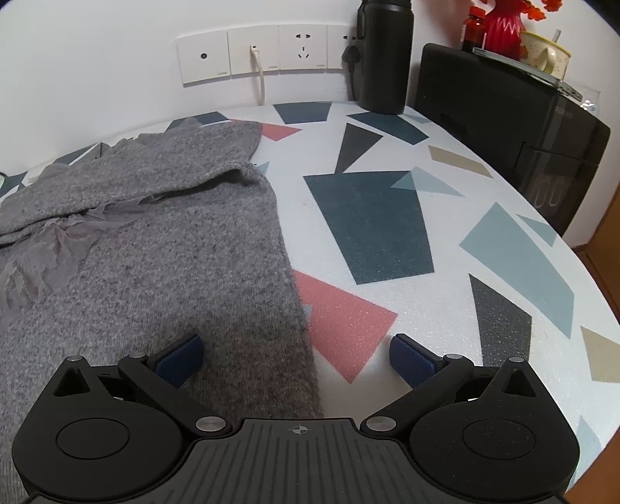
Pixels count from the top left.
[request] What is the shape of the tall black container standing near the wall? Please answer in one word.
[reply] Cylindrical
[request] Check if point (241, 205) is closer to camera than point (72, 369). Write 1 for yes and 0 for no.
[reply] 0
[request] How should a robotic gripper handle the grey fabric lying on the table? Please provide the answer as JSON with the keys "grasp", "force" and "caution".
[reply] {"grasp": "pinch a folded edge", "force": "gentle but firm", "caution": "lift slowly to avoid dragging nearby items"}
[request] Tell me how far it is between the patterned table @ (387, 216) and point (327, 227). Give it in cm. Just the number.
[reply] 5.4
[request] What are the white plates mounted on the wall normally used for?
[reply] Supplying electrical power
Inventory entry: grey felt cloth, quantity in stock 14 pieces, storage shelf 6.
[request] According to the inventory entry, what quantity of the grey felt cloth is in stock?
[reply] 14 pieces
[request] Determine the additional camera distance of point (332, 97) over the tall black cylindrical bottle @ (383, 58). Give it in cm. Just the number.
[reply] 11.9
